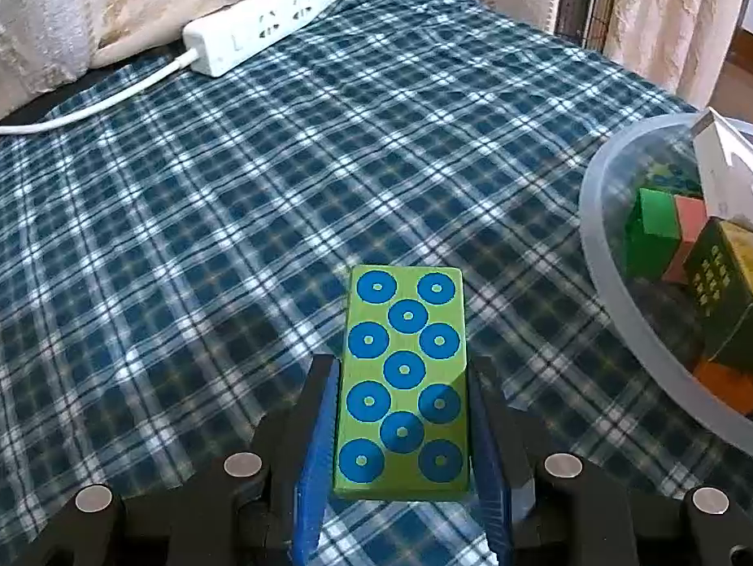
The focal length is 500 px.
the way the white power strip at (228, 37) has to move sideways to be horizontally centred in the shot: right.
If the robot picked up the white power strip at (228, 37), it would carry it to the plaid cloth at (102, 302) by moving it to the left in the frame.
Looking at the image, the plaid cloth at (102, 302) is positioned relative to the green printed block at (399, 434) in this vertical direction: up.
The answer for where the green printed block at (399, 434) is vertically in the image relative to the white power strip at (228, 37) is down.
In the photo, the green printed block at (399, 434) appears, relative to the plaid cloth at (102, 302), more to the right.
